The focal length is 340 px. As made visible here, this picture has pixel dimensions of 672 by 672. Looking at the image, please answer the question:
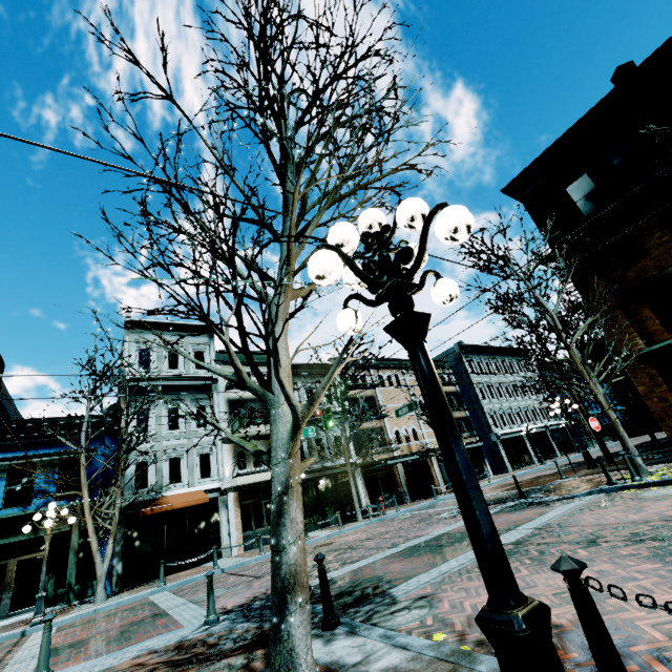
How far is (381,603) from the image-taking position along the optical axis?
5.51 m

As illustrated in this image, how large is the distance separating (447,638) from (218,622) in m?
5.02

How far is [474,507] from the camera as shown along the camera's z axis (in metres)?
1.90

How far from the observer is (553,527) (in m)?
7.67

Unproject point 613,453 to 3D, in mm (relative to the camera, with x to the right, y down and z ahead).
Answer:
(21219, 8945, 25672)

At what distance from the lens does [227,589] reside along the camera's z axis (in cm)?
984

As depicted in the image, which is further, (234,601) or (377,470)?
(377,470)

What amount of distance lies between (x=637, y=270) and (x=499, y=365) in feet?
93.2

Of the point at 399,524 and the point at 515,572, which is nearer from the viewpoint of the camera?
the point at 515,572

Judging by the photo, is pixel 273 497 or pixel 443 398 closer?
pixel 443 398

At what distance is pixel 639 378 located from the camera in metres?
13.1

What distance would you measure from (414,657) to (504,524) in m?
7.45

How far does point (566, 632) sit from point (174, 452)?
777 inches

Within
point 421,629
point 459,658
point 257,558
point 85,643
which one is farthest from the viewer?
point 257,558

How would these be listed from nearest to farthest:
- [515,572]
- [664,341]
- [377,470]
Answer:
1. [515,572]
2. [664,341]
3. [377,470]

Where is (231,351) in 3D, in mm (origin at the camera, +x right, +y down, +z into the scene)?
(-1062, 155, 3414)

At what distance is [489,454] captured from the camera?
110 ft

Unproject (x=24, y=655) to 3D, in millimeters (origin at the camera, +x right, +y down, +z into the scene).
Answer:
(-7362, 7560, 7945)

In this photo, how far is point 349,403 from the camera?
25.7 metres

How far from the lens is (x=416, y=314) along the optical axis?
2.38 m

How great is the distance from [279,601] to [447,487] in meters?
29.6

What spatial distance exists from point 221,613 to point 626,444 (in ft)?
41.4

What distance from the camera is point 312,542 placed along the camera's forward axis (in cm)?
1596
